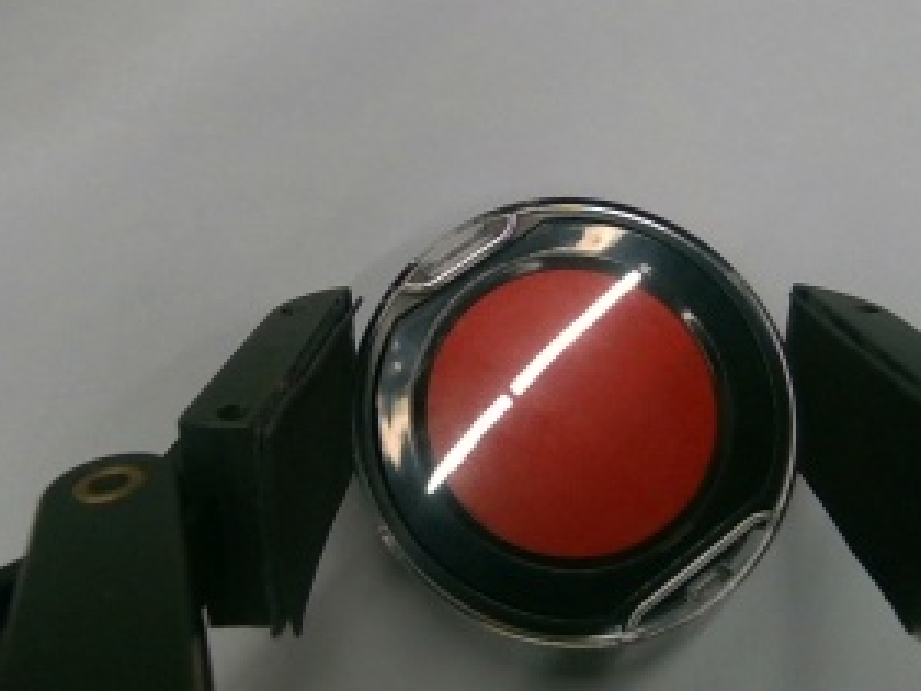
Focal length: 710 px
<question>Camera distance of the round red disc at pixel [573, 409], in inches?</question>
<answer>3.1 inches</answer>
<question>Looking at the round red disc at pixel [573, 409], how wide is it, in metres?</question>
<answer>0.033 metres</answer>
